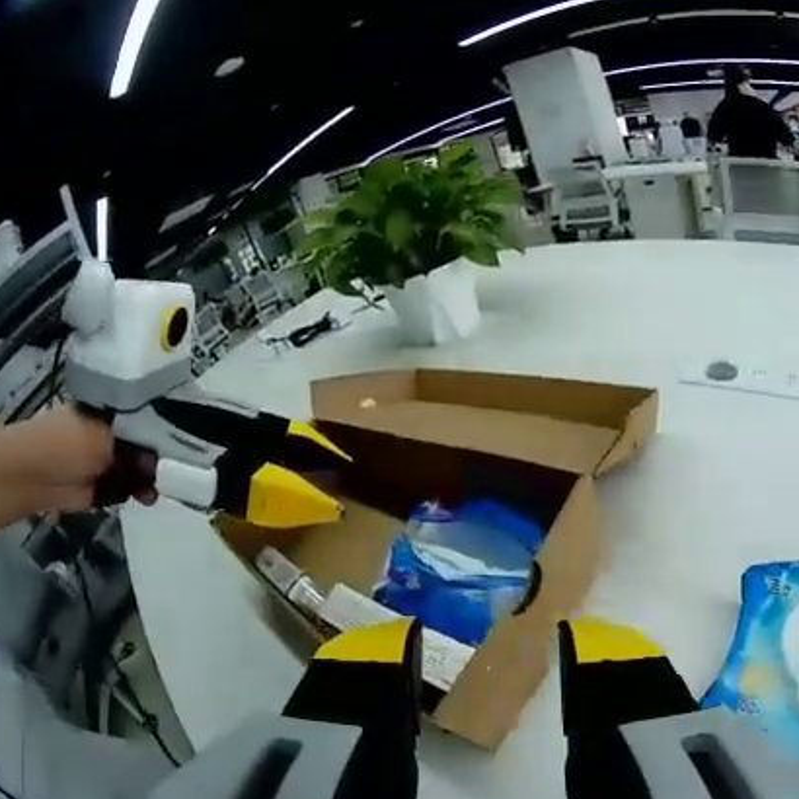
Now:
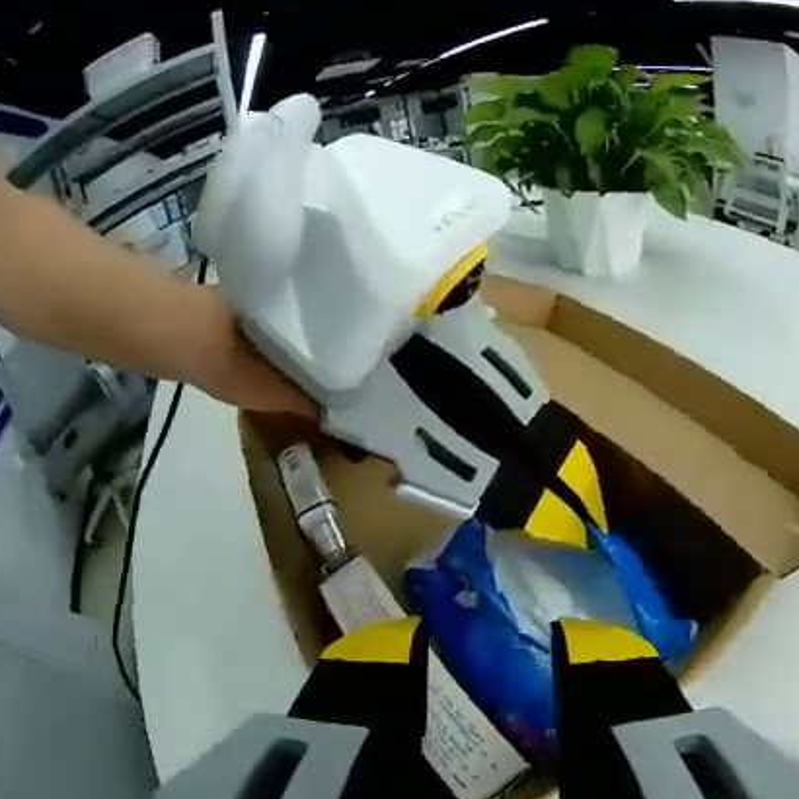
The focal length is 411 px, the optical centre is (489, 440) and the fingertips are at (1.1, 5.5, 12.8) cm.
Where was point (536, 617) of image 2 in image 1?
[459, 573]
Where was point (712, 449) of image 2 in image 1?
[539, 425]
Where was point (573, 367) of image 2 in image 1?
[444, 417]
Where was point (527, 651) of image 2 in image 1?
[462, 595]
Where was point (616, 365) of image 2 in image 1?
[473, 403]
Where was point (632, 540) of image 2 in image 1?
[500, 500]
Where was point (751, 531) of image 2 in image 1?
[570, 458]
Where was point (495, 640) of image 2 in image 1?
[439, 597]
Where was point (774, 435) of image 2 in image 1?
[575, 395]
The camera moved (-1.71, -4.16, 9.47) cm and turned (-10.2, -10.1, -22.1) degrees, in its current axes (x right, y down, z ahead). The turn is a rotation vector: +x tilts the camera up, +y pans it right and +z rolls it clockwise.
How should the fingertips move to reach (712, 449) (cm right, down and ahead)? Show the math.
Same point in image 1: (539, 425)
Lens distortion: too large to triangulate
Estimated depth ≈ 26.1 cm
Right of the camera ≈ 15.8 cm
Down from the camera ≈ 0.6 cm
From the fingertips = (right, down, depth) − fingertips = (15.8, 0.6, 26.1) − (1.1, 5.5, 12.8) = (14.7, -4.9, 13.3) cm
Would closing now pinch that exact spot? no
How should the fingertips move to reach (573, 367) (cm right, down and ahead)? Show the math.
Same point in image 1: (444, 417)
Lens distortion: too large to triangulate
Estimated depth ≈ 32.1 cm
Right of the camera ≈ 6.7 cm
Down from the camera ≈ -5.9 cm
From the fingertips = (right, down, depth) − fingertips = (6.7, -5.9, 32.1) − (1.1, 5.5, 12.8) = (5.6, -11.4, 19.3) cm
Would closing now pinch that exact spot? no
